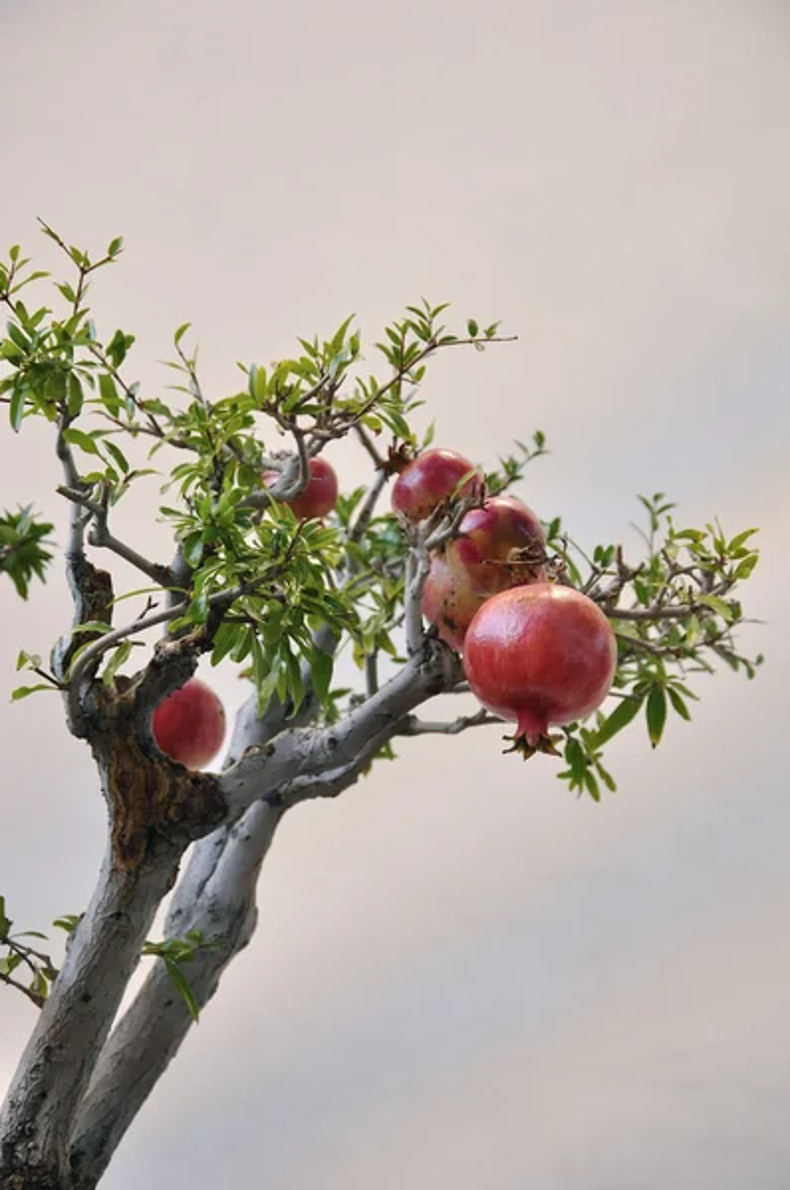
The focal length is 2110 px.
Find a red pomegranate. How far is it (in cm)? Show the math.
Location: (540, 659)
Edges: (530, 754), (546, 584)
Span in pixels = √((546 - 530)² + (754 - 584)²) = 171 px
Physical span ≈ 7.9 cm
Depth = focal length × physical span / span in pixels = 2110 × 7.9 / 171 = 97.5 cm
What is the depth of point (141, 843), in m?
1.052
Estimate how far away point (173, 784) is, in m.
1.050
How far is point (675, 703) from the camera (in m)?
1.178
